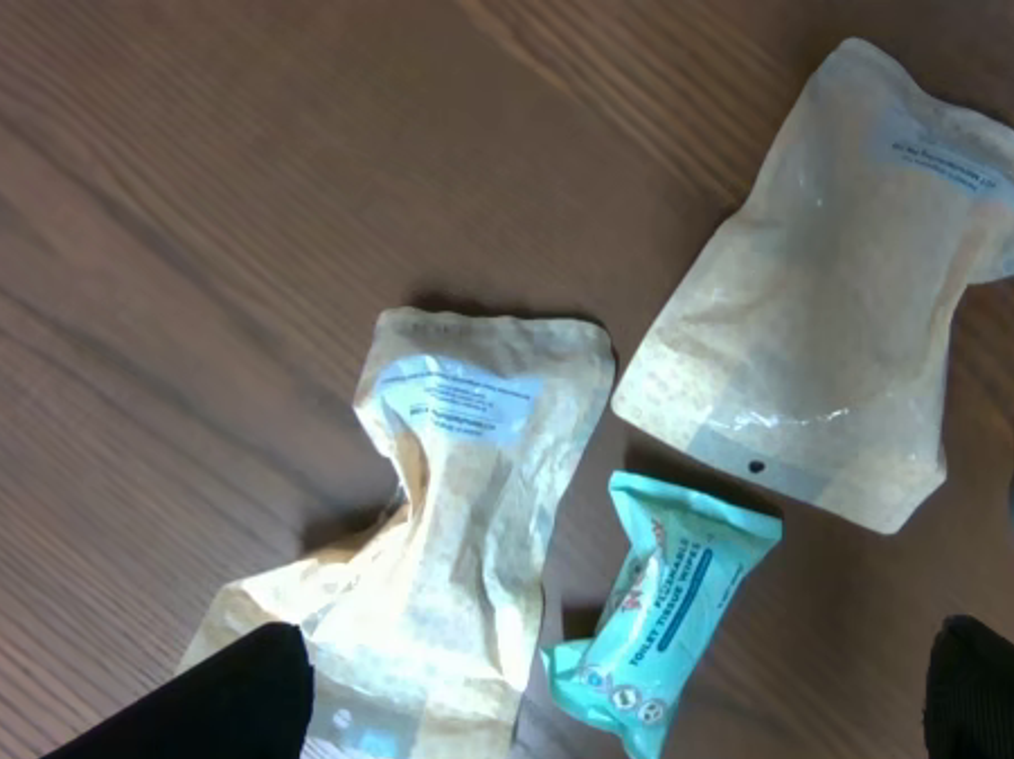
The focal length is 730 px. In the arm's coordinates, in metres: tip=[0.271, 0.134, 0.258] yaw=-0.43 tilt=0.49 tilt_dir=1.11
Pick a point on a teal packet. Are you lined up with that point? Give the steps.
Teal packet: at (701, 539)
Going straight down, the gripper lands at: (564, 495)
Offset right in the image ≈ 0.061 m
Offset up in the image ≈ -0.016 m
Image right, in the arm's axes = (cos(yaw), sin(yaw)) = (cos(-0.43), sin(-0.43)) = (0.909, -0.417)
Image up, in the arm's axes = (-sin(yaw), cos(yaw)) = (0.417, 0.909)
Move = offset right * image right + offset up * image up = 0.061 * (0.909, -0.417) + (-0.016) * (0.417, 0.909) = (0.049, -0.040) m
Target = tip + move = (0.271, 0.134) + (0.049, -0.040) = (0.320, 0.094) m
Distance to move = sqrt(0.049^2 + (-0.040)^2) = 0.063 m
Lined up (within 0.02 m)? 0.063 >= 0.02, so no
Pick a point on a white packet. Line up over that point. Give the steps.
White packet: at (909, 206)
Going straight down, the gripper lands at: (564, 495)
Offset right in the image ≈ 0.151 m
Offset up in the image ≈ 0.132 m
Image right, in the arm's axes = (cos(yaw), sin(yaw)) = (cos(-0.43), sin(-0.43)) = (0.909, -0.417)
Image up, in the arm's axes = (-sin(yaw), cos(yaw)) = (0.417, 0.909)
Move = offset right * image right + offset up * image up = 0.151 * (0.909, -0.417) + 0.132 * (0.417, 0.909) = (0.192, 0.057) m
Target = tip + move = (0.271, 0.134) + (0.192, 0.057) = (0.463, 0.191) m
Distance to move = sqrt(0.192^2 + 0.057^2) = 0.200 m
Lined up before the move (within 0.02 m)? 0.200 >= 0.02, so no
